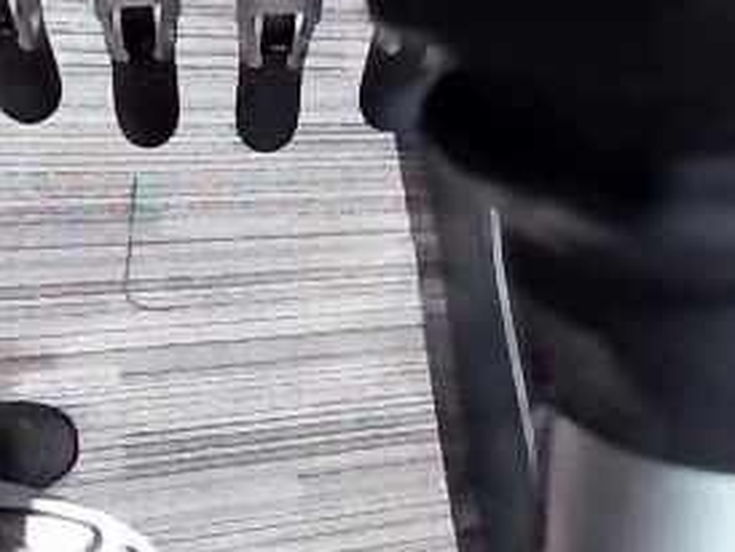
Query: What's the spatial distance between the point at <486, 424> and the point at <567, 502>? Use inches. Digits only.
Result: 21.1
Query: Looking at this photo, what's the depth of the point at <376, 4>? Use inches. Digits only.
Result: 3.0
Query: Estimate the camera's range to the point at <97, 440>. Use inches. Digits only.
Result: 21.6
Query: Camera distance of the point at <567, 502>? Use inches. Digits only.
Result: 3.3
